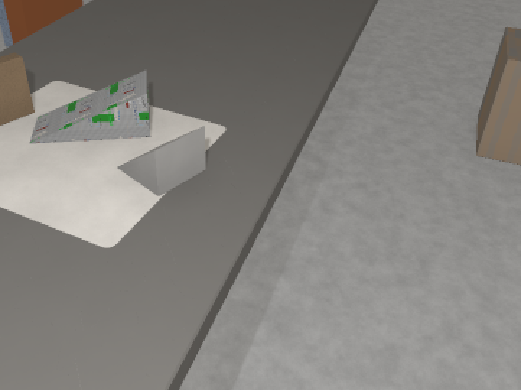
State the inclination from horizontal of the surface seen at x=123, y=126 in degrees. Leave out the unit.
90
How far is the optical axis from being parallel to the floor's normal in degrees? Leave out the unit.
51
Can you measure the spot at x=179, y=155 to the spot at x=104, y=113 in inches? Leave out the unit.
5.3
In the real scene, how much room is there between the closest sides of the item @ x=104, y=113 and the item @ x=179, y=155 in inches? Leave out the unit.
0.9
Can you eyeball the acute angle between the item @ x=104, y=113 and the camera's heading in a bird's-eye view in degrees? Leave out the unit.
78
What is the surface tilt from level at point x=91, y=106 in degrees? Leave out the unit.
23
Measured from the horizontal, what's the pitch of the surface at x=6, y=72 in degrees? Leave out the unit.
90
